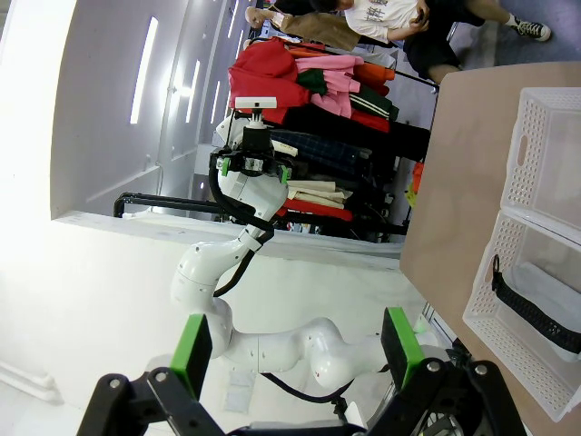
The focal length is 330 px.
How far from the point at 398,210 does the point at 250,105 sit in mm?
2438

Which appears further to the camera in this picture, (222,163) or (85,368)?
(85,368)

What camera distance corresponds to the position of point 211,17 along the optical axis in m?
4.364

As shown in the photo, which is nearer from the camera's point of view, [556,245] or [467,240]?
[556,245]

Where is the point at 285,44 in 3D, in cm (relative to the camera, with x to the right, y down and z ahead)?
(-4.8, -101.6, 167.7)

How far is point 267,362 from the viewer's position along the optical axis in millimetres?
810

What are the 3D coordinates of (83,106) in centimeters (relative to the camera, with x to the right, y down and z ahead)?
(-142.7, -79.7, 181.0)

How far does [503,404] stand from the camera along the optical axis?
7.7cm

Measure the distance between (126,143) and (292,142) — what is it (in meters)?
1.848

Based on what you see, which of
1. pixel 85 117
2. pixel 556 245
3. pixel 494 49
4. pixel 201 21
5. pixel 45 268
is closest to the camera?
pixel 556 245

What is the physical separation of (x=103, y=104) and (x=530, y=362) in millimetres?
2740

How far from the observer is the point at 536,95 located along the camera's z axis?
1.339 ft

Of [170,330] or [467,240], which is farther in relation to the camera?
[170,330]

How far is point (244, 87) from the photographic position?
1.662 meters

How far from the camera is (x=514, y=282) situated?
465mm

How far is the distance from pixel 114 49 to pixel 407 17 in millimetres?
2069

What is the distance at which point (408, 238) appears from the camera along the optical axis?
0.929 meters

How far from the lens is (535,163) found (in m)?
0.450

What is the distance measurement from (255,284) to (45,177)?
57.37 inches

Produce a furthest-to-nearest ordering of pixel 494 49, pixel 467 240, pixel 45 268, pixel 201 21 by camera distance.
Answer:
pixel 201 21 → pixel 45 268 → pixel 494 49 → pixel 467 240

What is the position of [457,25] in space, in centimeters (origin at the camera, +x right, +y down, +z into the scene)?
(120.8, -147.2, 191.8)

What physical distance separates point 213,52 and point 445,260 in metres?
5.379

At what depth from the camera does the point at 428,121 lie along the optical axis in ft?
7.414
